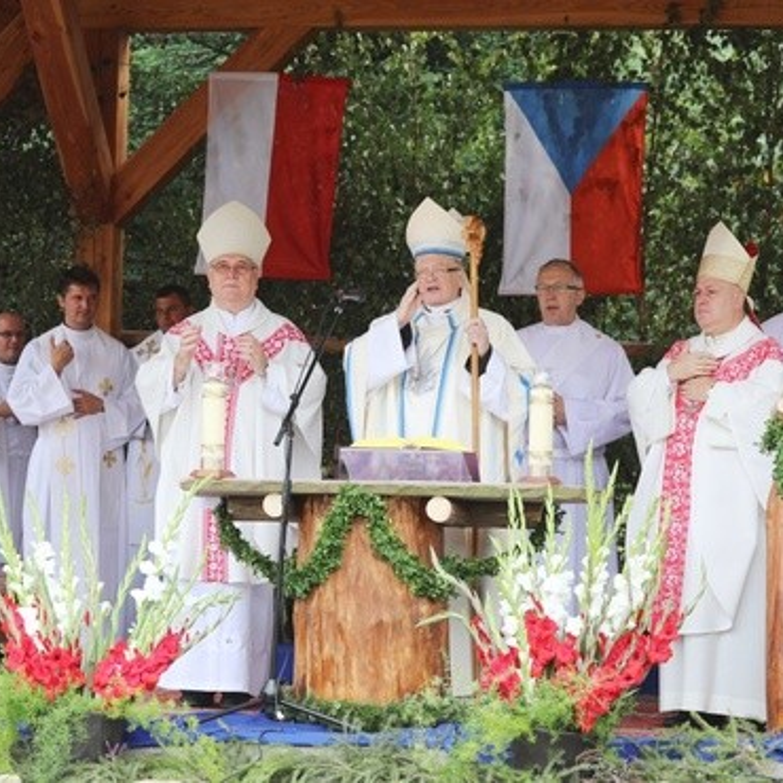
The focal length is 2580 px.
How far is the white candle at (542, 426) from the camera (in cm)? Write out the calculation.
Edges: (541, 371), (538, 481)
Real size ≈ 40.0 cm
Apparent size = √((541 - 538)² + (481 - 371)²) = 110 px
Depth = focal length · real size / apparent size = 2580 · 40.0 / 110 = 938.2 cm
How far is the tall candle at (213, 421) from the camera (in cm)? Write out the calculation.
Edges: (215, 378), (212, 475)
Real size ≈ 35.9 cm
Apparent size = √((215 - 212)² + (475 - 378)²) = 97 px
Depth = focal length · real size / apparent size = 2580 · 35.9 / 97 = 954.9 cm
